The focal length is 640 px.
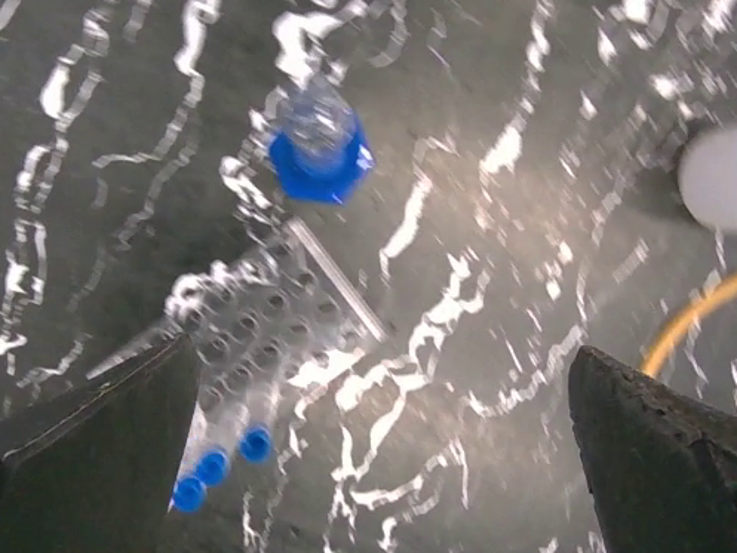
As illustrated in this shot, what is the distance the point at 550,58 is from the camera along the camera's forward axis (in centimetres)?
35.1

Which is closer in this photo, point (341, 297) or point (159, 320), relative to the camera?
point (341, 297)

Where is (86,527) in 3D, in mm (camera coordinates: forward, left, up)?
(98, 43, -38)

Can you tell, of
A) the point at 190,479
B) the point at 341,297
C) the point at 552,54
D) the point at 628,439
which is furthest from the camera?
the point at 552,54

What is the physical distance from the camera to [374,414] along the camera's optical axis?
371mm

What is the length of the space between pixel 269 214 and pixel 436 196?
9.3 centimetres

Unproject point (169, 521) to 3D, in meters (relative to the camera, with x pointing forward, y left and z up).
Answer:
(0.372, 0.115, -0.142)

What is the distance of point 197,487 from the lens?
281mm

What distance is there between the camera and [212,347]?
0.348 meters

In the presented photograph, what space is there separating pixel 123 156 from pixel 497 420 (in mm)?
256

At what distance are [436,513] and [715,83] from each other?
298 mm

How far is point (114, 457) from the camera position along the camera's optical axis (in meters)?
0.107

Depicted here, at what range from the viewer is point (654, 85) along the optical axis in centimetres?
35.6

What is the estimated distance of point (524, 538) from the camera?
1.266ft

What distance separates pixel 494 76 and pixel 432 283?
0.392 feet

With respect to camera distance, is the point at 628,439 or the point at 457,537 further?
the point at 457,537

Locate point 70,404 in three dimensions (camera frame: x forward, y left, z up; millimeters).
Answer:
(104, 48, -21)

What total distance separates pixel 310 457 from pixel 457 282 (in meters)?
0.132

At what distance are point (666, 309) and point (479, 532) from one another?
175 millimetres

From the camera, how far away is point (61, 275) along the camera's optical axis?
0.352m

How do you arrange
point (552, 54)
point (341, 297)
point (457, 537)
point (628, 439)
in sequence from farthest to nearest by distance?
point (457, 537)
point (552, 54)
point (341, 297)
point (628, 439)

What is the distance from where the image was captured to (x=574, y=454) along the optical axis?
38.1 centimetres
